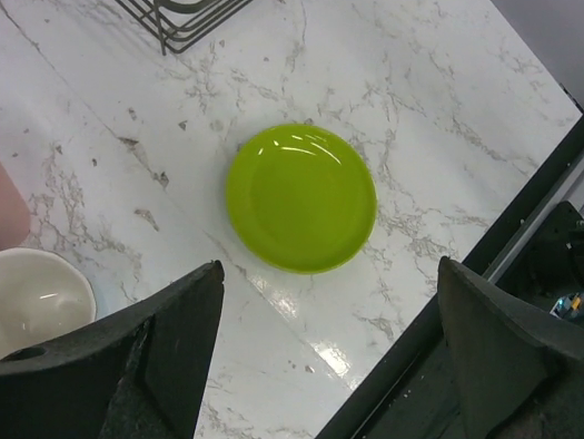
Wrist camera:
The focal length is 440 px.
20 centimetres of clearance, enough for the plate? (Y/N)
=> Y
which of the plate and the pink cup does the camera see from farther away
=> the plate
